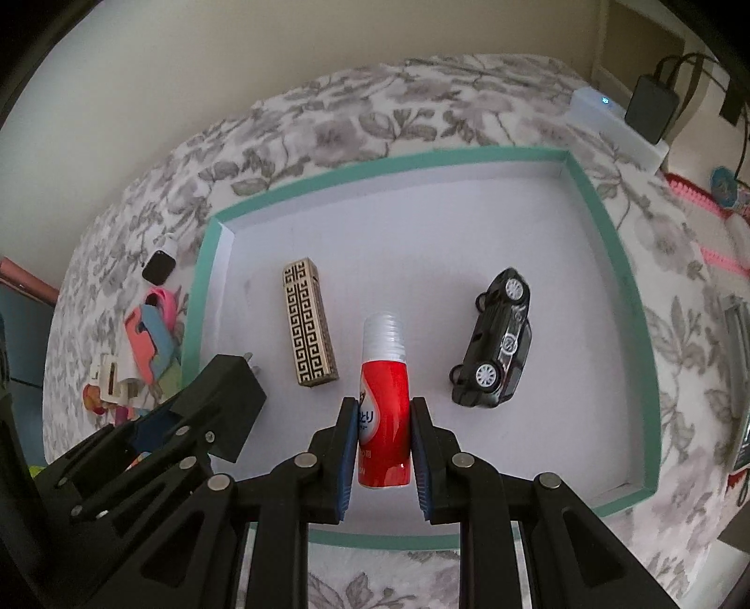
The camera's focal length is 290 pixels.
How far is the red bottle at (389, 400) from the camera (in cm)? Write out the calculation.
True size ≈ 1.9 cm
Edges: (359, 400), (409, 400)
Size in the image = 409 − 359 = 50 px
Distance from the camera = focal length × true size ÷ size in the image = 290 × 1.9 ÷ 50 = 11.0 cm
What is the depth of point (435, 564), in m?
0.124
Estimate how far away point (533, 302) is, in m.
0.151
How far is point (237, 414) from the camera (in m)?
0.135
